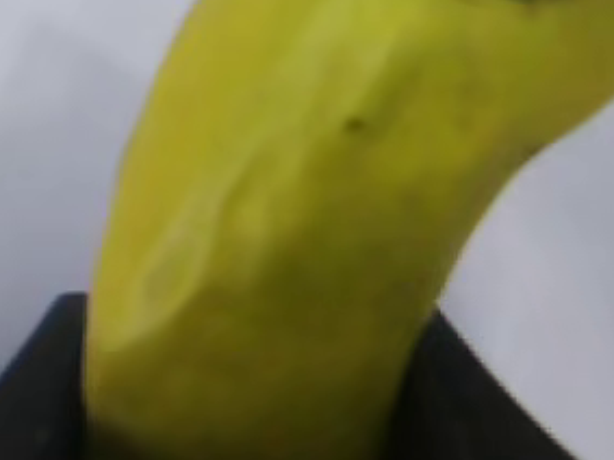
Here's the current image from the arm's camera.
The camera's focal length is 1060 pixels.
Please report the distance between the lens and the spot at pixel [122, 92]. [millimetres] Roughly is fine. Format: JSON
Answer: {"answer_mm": 388}
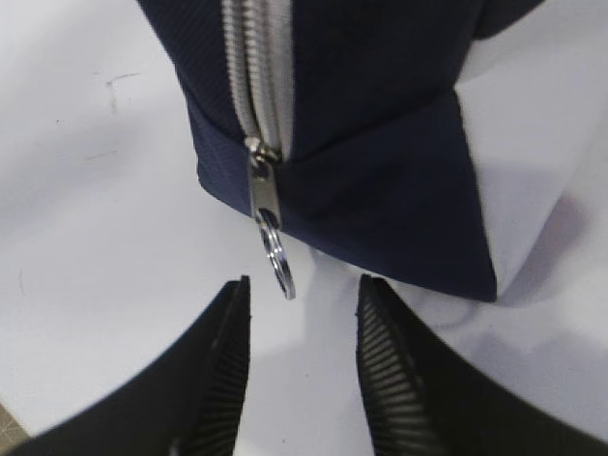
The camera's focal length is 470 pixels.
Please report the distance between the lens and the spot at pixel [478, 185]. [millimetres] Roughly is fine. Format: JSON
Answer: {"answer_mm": 146}
